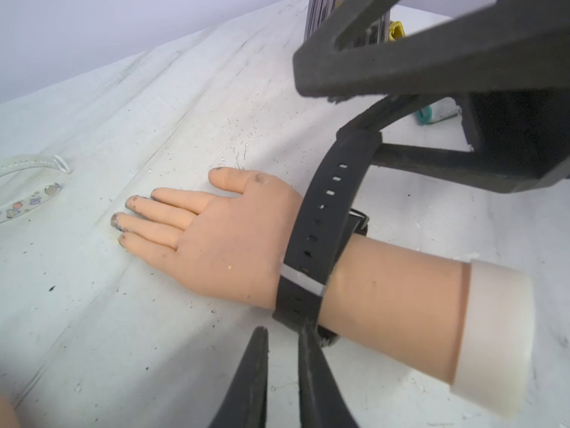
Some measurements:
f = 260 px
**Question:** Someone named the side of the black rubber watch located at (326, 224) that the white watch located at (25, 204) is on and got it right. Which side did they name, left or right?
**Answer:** left

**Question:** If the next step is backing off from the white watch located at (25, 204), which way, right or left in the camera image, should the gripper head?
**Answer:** right

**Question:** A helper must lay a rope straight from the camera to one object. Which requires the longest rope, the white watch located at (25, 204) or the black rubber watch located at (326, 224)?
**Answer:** the white watch

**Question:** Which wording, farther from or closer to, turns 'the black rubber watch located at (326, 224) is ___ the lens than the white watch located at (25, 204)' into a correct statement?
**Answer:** closer to

